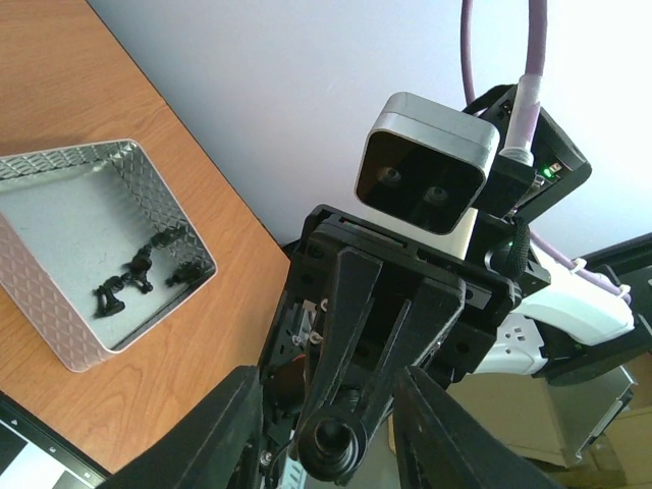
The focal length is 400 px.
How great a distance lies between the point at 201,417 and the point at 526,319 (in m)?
0.472

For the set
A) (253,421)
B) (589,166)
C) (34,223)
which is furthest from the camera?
(34,223)

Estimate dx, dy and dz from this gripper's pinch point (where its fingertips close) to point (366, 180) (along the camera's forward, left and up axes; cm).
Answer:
(5.8, -1.5, 6.0)

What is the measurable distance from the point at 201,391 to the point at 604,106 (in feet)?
2.100

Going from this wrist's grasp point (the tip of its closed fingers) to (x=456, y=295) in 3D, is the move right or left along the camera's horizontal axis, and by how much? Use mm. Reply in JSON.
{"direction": "right", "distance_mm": 53}

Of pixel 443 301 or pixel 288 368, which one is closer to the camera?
pixel 443 301

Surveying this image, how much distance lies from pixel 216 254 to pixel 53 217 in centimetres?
21.2

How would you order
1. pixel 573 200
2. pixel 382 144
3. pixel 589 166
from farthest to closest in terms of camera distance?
1. pixel 573 200
2. pixel 589 166
3. pixel 382 144

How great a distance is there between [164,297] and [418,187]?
357 mm

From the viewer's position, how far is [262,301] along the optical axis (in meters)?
0.588

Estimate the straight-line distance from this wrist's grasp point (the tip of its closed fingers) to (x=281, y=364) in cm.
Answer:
47.0

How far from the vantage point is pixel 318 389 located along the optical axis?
0.135 m

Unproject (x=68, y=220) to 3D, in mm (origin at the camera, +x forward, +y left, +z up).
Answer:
(370, 238, 24)

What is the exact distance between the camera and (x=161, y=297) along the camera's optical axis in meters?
0.424

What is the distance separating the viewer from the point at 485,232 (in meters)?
0.257

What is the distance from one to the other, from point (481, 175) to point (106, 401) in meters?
0.347

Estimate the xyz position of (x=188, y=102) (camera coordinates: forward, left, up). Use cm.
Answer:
(64.2, 21.7, 23.2)

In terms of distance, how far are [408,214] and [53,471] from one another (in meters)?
0.293

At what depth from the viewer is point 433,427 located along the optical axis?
67mm

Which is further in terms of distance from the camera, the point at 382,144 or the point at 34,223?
the point at 34,223

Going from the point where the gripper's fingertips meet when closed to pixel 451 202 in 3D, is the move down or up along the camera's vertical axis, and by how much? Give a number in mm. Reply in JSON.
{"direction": "up", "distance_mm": 51}

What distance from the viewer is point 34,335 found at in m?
0.307

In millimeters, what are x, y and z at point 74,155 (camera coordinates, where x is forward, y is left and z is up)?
(373, 234, 85)

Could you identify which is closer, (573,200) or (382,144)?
(382,144)

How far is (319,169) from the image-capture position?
68.1cm

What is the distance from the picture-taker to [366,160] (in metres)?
0.145

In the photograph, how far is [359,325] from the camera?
0.494 ft
